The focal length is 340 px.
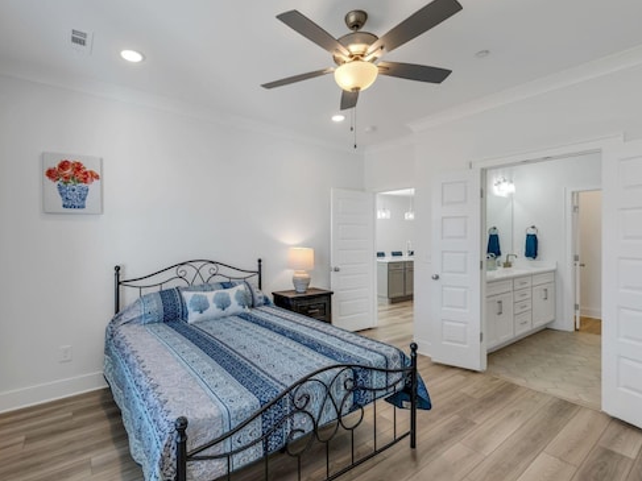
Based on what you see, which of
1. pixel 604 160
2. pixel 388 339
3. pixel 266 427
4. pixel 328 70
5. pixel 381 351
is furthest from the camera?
pixel 388 339

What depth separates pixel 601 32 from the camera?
245 centimetres

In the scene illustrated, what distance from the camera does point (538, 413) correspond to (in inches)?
113

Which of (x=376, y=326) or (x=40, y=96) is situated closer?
(x=40, y=96)

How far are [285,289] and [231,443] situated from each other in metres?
2.80

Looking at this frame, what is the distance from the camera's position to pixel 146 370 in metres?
1.90

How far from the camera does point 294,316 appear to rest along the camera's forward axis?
3131mm

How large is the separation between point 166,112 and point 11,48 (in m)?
1.24

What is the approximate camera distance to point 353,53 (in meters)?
1.95

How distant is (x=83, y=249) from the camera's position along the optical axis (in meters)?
2.85

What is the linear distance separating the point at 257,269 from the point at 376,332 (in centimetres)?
211

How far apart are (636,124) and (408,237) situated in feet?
18.7

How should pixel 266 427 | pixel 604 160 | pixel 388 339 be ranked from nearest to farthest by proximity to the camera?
pixel 266 427, pixel 604 160, pixel 388 339

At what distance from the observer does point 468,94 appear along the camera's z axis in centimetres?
338

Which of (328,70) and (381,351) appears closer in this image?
(328,70)

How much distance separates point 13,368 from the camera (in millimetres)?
2545

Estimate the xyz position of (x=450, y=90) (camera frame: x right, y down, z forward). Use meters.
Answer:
(1.19, -1.41, 3.27)

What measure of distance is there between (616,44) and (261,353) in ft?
10.9

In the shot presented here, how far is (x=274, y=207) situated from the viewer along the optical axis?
419 centimetres

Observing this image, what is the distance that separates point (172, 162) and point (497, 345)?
428 cm

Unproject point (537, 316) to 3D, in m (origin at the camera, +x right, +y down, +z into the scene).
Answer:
(2.92, 1.04, 4.91)

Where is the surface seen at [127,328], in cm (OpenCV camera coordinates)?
(-159, 72, 266)
